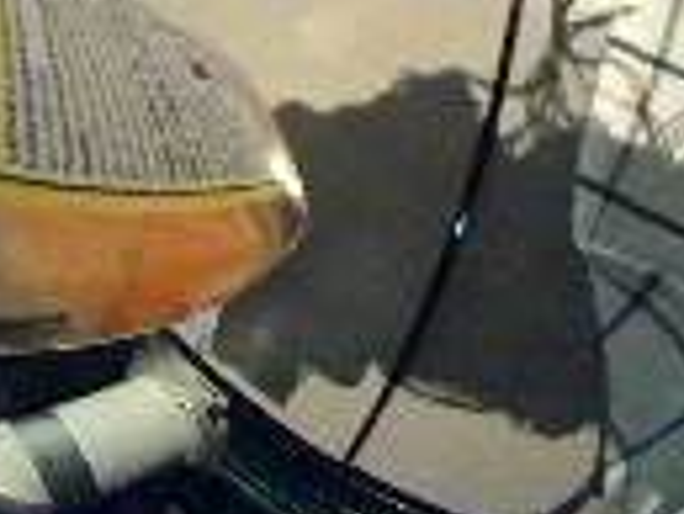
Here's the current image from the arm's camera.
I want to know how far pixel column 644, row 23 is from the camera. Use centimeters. Around 12.2 cm
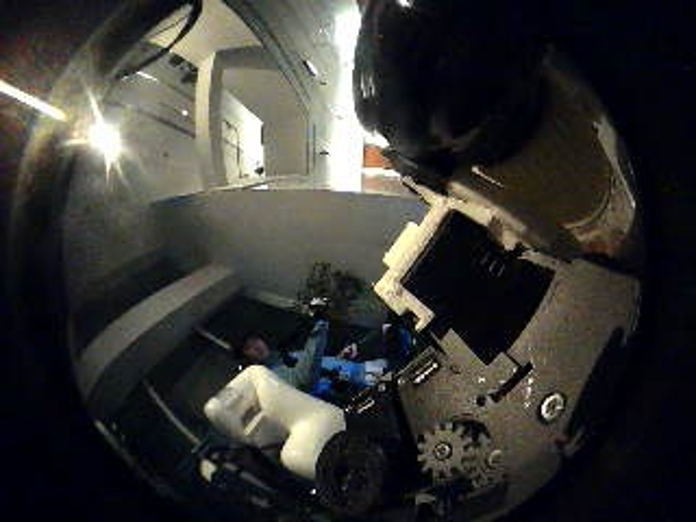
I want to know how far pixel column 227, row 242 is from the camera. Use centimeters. Around 256.7 cm
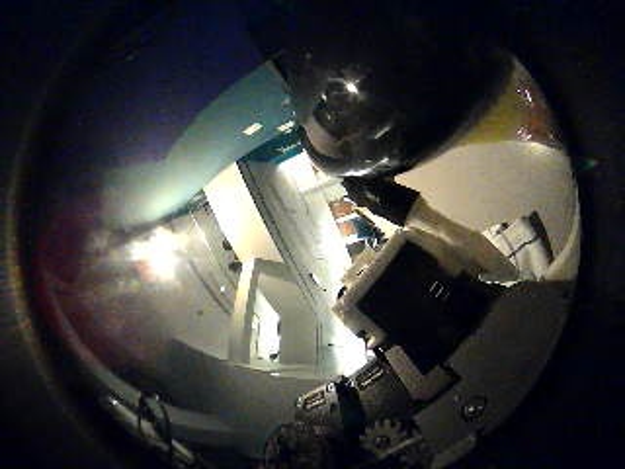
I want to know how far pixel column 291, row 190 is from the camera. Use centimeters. Around 532.4 cm
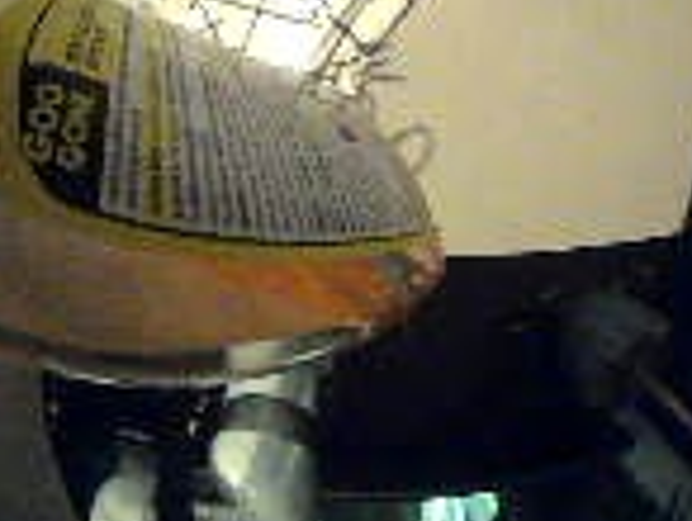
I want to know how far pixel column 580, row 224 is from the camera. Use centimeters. Around 35.9 cm
